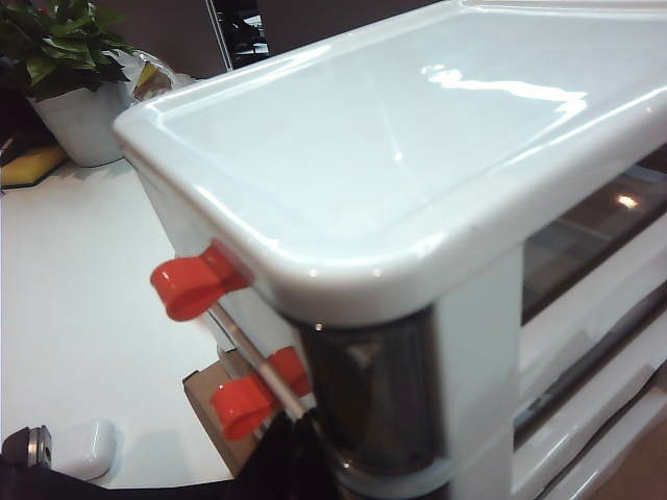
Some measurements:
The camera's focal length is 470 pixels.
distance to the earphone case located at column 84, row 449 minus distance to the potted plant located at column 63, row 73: -0.385 m
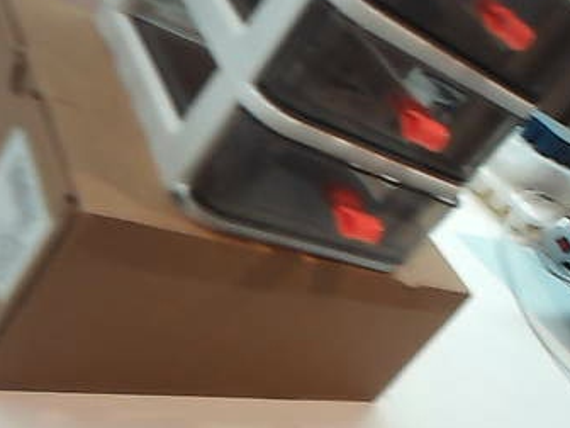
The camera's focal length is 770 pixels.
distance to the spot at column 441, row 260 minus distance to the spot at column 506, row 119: 0.083 m
